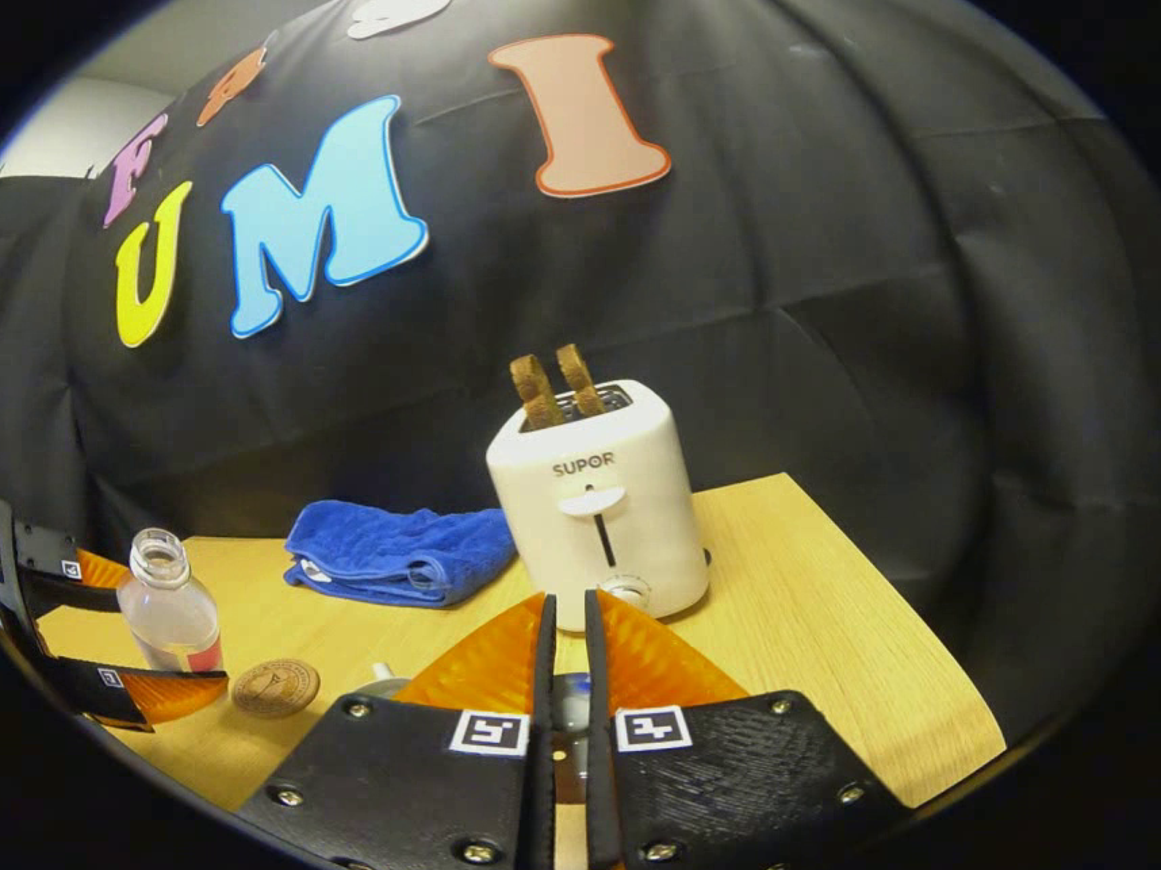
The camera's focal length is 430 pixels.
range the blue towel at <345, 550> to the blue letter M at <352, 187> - 20.3 in
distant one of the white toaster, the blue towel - the blue towel
